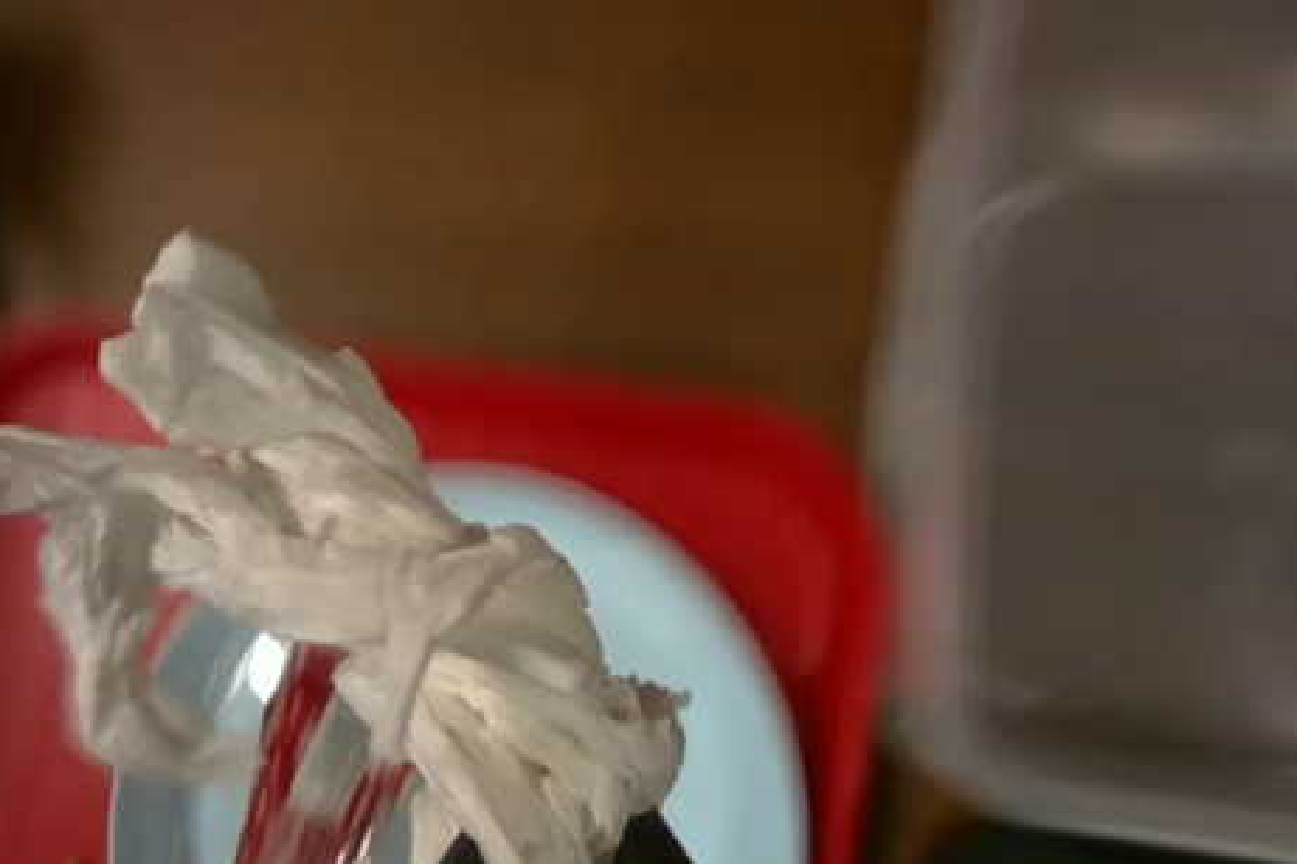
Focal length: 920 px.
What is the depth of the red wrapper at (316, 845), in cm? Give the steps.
True size: about 3.6 cm
Edges: (245, 827), (370, 859)
Apparent size = sqrt((370 - 245)^2 + (859 - 827)^2) = 129 px
Distance from the camera = focal length * true size / apparent size = 920 * 3.6 / 129 = 25.7 cm
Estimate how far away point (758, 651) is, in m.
0.250
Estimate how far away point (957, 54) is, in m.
0.272
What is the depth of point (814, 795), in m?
0.236
